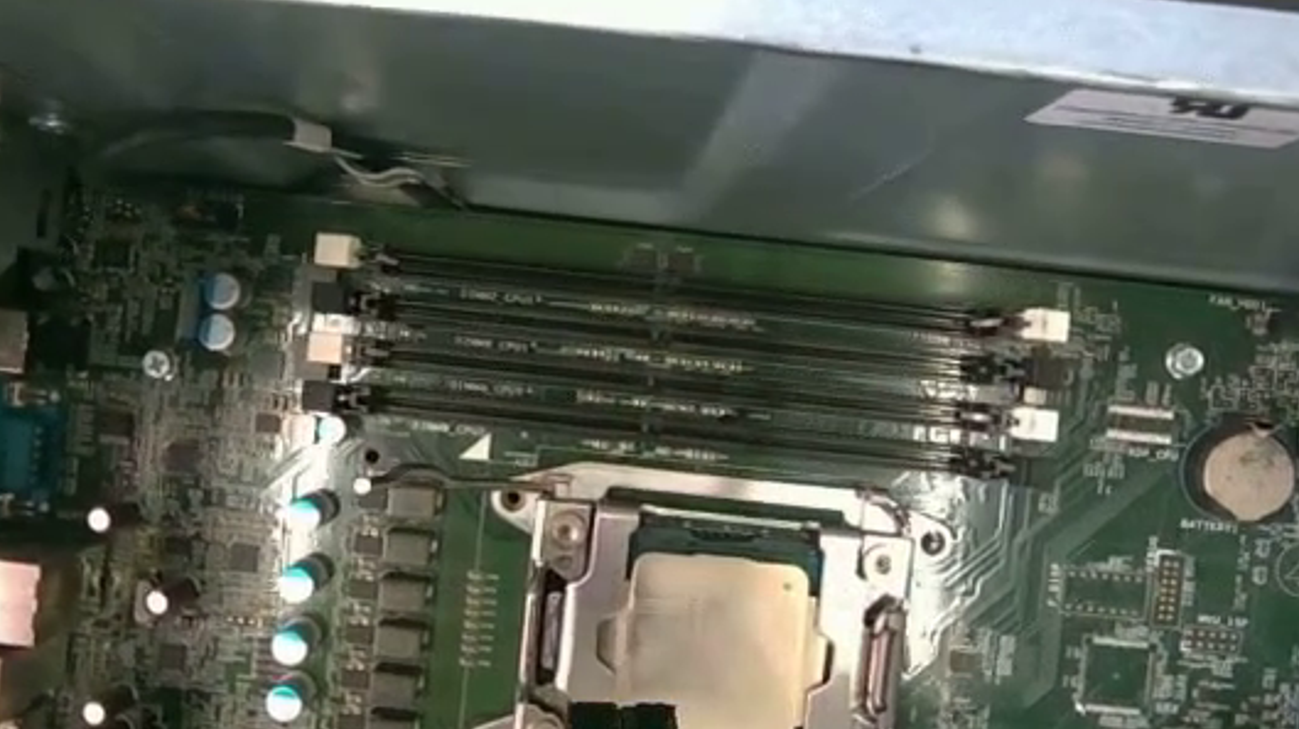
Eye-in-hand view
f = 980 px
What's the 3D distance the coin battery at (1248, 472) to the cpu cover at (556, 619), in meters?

0.155

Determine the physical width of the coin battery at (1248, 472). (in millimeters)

23

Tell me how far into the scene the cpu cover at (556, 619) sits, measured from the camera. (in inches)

8.4

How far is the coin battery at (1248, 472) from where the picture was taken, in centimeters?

21.1

